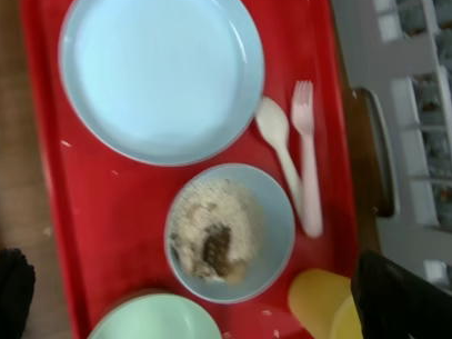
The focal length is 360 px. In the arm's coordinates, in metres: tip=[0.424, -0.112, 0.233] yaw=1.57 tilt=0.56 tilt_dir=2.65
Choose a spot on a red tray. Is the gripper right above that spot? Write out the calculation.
Red tray: at (111, 193)
Going straight down, the gripper lands at: (116, 184)
Gap right in the picture ≈ -0.004 m
Gap up in the picture ≈ -0.008 m
Picture right, in the arm's axes = (cos(yaw), sin(yaw)) = (cos(1.57), sin(1.57)) = (0.001, 1.000)
Picture up, in the arm's axes = (-sin(yaw), cos(yaw)) = (-1.000, 0.001)
Move = gap right × picture right + gap up × picture up = -0.004 × (0.001, 1.000) + (-0.008) × (-1.000, 0.001) = (0.008, -0.004) m
Target = tip + move = (0.424, -0.112) + (0.008, -0.004) = (0.432, -0.116) m
Distance to move = √(0.008² + (-0.004)²) = 0.009 m
Lined up (within 0.02 m)? 0.009 < 0.02, so yes
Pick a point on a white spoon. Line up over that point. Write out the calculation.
White spoon: at (272, 120)
Going straight down, the gripper lands at: (116, 184)
Gap right in the picture ≈ 0.154 m
Gap up in the picture ≈ 0.063 m
Picture right, in the arm's axes = (cos(yaw), sin(yaw)) = (cos(1.57), sin(1.57)) = (0.001, 1.000)
Picture up, in the arm's axes = (-sin(yaw), cos(yaw)) = (-1.000, 0.001)
Move = gap right × picture right + gap up × picture up = 0.154 × (0.001, 1.000) + 0.063 × (-1.000, 0.001) = (-0.063, 0.154) m
Target = tip + move = (0.424, -0.112) + (-0.063, 0.154) = (0.361, 0.042) m
Distance to move = √((-0.063)² + 0.154²) = 0.166 m
Already lined up (within 0.02 m)? 0.166 ≥ 0.02, so no
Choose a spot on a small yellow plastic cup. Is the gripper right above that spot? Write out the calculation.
Small yellow plastic cup: at (321, 303)
Going straight down, the gripper lands at: (116, 184)
Gap right in the picture ≈ 0.179 m
Gap up in the picture ≈ -0.106 m
Picture right, in the arm's axes = (cos(yaw), sin(yaw)) = (cos(1.57), sin(1.57)) = (0.001, 1.000)
Picture up, in the arm's axes = (-sin(yaw), cos(yaw)) = (-1.000, 0.001)
Move = gap right × picture right + gap up × picture up = 0.179 × (0.001, 1.000) + (-0.106) × (-1.000, 0.001) = (0.106, 0.179) m
Target = tip + move = (0.424, -0.112) + (0.106, 0.179) = (0.530, 0.067) m
Distance to move = √(0.106² + 0.179²) = 0.208 m
Lined up (within 0.02 m)? 0.208 ≥ 0.02, so no
